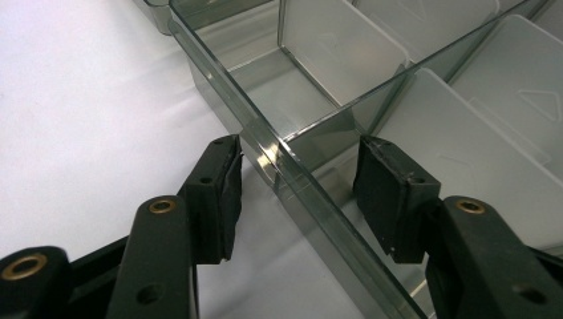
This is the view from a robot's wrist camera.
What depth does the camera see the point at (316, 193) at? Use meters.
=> ~0.065m.
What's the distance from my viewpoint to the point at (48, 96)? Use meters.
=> ~0.123m.
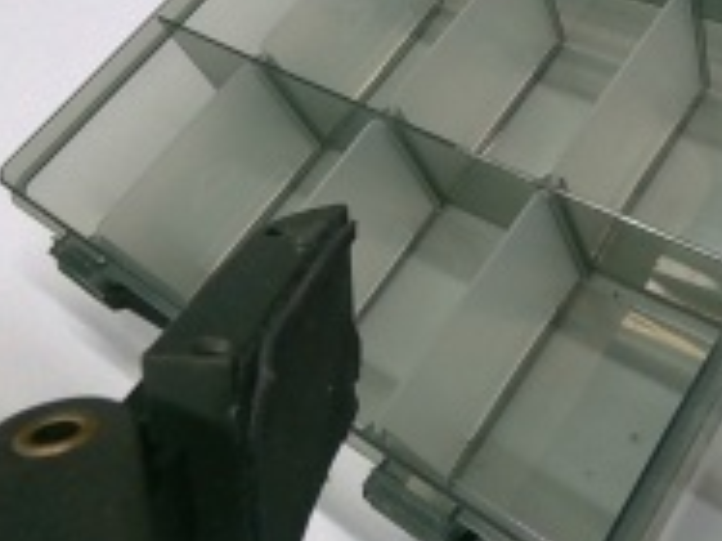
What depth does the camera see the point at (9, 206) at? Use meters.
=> ~0.313m.
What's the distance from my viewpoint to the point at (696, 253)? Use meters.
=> ~0.158m.
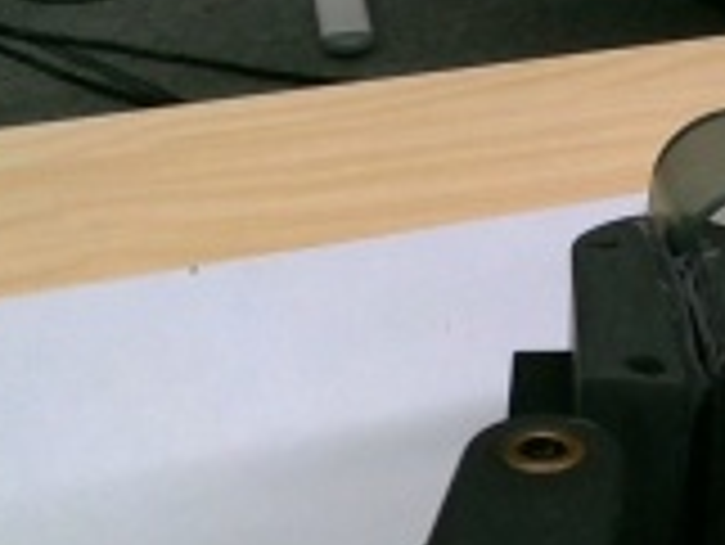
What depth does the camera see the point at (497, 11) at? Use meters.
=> ~1.450m.
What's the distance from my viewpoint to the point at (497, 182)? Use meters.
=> ~0.353m.
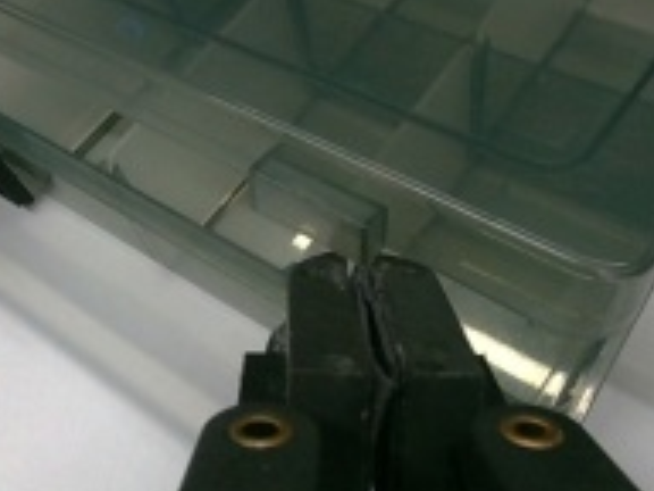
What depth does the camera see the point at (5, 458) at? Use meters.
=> ~0.162m.
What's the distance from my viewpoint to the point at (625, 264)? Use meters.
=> ~0.114m.
